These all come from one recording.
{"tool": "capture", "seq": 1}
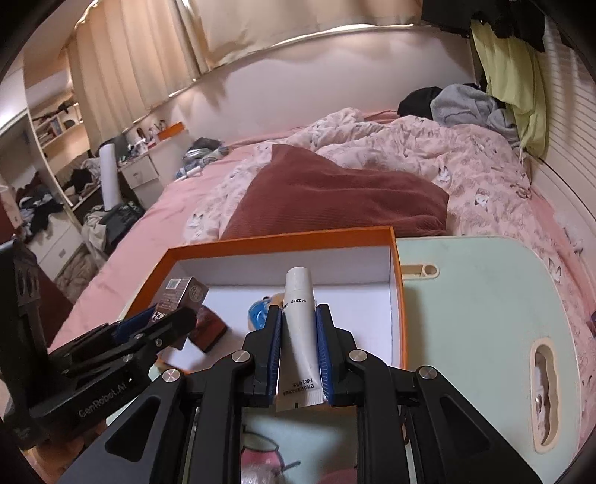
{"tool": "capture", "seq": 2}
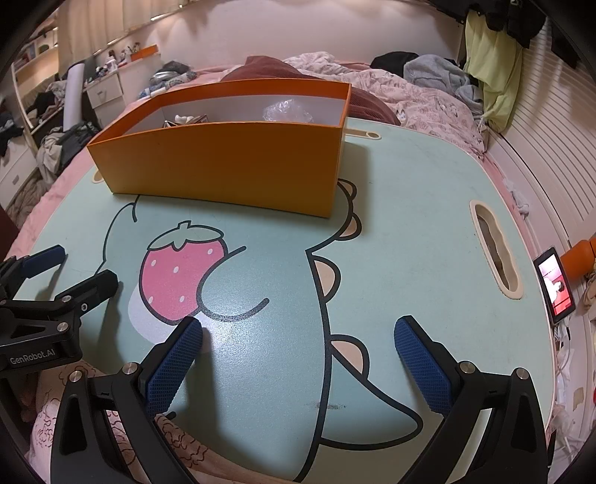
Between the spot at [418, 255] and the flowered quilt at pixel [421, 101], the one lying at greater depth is the flowered quilt at pixel [421, 101].
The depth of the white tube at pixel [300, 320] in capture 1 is 10.9 centimetres.
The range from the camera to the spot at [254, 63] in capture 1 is 94.4 centimetres.
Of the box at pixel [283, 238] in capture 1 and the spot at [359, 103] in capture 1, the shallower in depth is the box at pixel [283, 238] in capture 1.
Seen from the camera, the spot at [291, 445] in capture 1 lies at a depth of 12.1 centimetres.
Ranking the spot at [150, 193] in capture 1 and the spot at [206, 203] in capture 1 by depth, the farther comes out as the spot at [150, 193] in capture 1.
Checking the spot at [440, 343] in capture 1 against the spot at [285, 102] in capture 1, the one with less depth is the spot at [440, 343] in capture 1.
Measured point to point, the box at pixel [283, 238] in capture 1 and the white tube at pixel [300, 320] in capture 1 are 9.7 centimetres apart.
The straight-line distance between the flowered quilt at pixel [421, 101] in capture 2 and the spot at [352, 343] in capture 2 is 82.8 centimetres.
